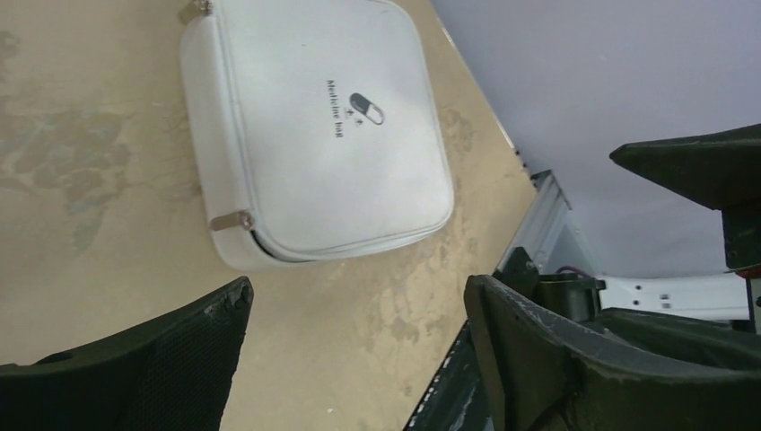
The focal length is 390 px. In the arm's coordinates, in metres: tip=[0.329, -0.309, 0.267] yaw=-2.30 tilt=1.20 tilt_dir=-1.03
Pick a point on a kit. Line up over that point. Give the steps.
Kit: at (320, 156)
Going straight down, the gripper lands at: (203, 306)
Gap right in the picture ≈ 0.055 m
Gap up in the picture ≈ 0.122 m
Picture right, in the arm's axes = (cos(yaw), sin(yaw)) = (cos(-2.30), sin(-2.30)) = (-0.666, -0.746)
Picture up, in the arm's axes = (-sin(yaw), cos(yaw)) = (0.746, -0.666)
Move = gap right × picture right + gap up × picture up = 0.055 × (-0.666, -0.746) + 0.122 × (0.746, -0.666) = (0.054, -0.122) m
Goal = tip + move = (0.329, -0.309) + (0.054, -0.122) = (0.383, -0.431) m
Length of the move = √(0.054² + (-0.122)²) = 0.133 m
Lined up already (within 0.02 m)? 0.133 ≥ 0.02, so no
